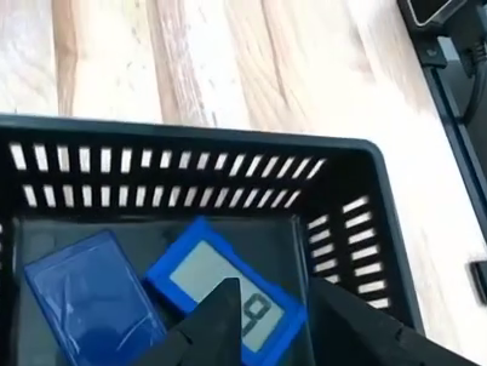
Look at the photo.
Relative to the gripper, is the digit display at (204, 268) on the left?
yep

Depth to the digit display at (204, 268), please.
approx. 16.3 cm

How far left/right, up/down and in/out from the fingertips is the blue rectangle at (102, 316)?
left: 5.8 cm, then down: 2.4 cm, then forward: 2.4 cm

